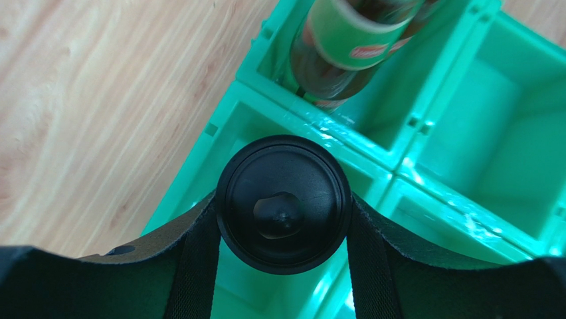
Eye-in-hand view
How far is the spot at <44, 37> away from the spot at <544, 102>?
A) 31.5 in B) 17.4 in
B
Depth order question: does the spot at <192, 289> come after the spot at <3, 102> going away from the camera?
A) Yes B) No
B
please estimate depth for the spot at <527, 205>
A) 24.0 in B) 14.3 in C) 40.5 in D) 8.5 in
D
